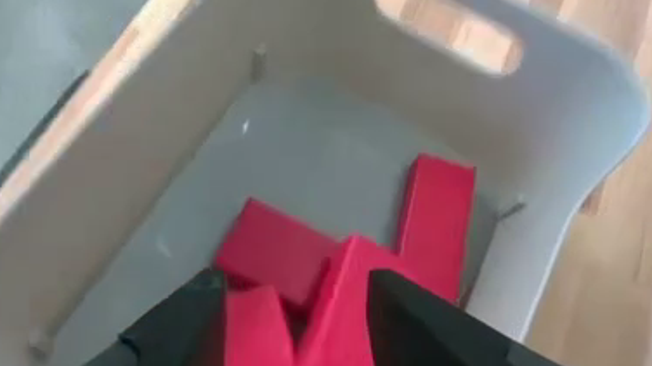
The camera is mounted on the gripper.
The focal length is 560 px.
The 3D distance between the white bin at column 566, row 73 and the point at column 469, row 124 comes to 4.7 cm.
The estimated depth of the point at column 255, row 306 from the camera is 18.3 cm.
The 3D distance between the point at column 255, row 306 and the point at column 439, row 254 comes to 7.5 cm.
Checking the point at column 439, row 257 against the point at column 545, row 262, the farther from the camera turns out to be the point at column 439, row 257.
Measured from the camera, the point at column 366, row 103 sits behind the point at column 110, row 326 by 6.1 cm.
